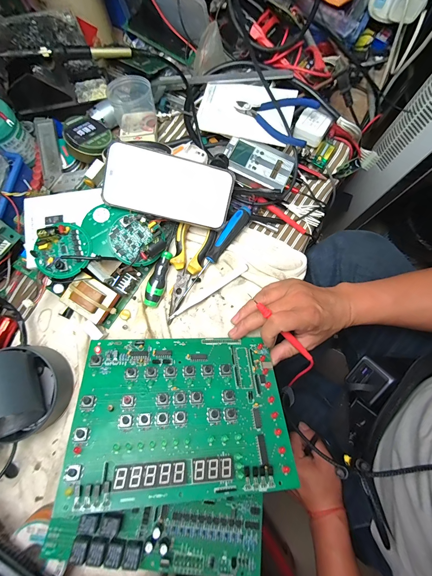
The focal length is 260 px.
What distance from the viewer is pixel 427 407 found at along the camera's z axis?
0.30 metres

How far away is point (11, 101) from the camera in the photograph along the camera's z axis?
0.40 m

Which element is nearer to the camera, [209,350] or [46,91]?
[209,350]

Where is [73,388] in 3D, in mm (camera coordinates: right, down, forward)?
(-191, 134, 348)

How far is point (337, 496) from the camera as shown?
0.38 m

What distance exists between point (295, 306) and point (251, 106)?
0.30m

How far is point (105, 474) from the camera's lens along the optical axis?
23.4cm

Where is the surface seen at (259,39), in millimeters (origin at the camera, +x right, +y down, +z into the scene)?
(64, -370, 388)

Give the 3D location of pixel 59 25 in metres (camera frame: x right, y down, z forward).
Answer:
(-0.228, -0.381, 0.378)

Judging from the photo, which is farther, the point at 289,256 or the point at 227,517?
the point at 289,256

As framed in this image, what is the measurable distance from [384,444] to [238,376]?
20.7 cm

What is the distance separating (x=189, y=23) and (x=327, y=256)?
1.347ft

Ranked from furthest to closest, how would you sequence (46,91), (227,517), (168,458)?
(46,91), (227,517), (168,458)

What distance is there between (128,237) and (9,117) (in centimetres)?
23.1

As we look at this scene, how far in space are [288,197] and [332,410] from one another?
355 mm

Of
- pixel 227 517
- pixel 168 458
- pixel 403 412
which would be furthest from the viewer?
pixel 403 412

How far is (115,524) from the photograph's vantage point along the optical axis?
272mm

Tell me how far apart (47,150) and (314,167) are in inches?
16.23

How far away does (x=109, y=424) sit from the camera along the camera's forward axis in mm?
259

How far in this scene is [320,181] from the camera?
41.5cm

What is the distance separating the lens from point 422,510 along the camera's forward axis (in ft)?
0.84

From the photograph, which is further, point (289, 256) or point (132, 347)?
point (289, 256)

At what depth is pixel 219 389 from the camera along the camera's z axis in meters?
0.30
